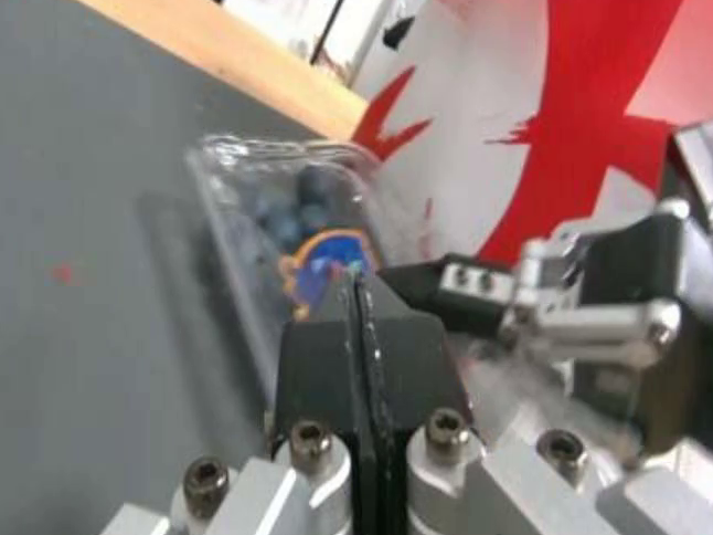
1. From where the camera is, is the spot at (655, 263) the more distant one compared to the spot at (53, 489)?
Yes.
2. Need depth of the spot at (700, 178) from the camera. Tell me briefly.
The camera depth at the spot at (700, 178) is 20.0 cm.
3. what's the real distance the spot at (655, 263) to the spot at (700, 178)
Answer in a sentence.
The straight-line distance between the spot at (655, 263) and the spot at (700, 178) is 5.9 cm.
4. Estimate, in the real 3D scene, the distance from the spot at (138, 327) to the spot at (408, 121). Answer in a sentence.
The 3D distance between the spot at (138, 327) and the spot at (408, 121) comes to 23.7 cm.
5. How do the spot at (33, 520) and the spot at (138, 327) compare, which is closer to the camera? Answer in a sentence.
Depth-wise, of the spot at (33, 520) and the spot at (138, 327), the nearer is the spot at (33, 520).
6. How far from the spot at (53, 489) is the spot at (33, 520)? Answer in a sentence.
The estimated distance from the spot at (53, 489) to the spot at (33, 520) is 0.9 cm.
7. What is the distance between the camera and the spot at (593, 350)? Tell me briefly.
The spot at (593, 350) sits 17.2 cm from the camera.
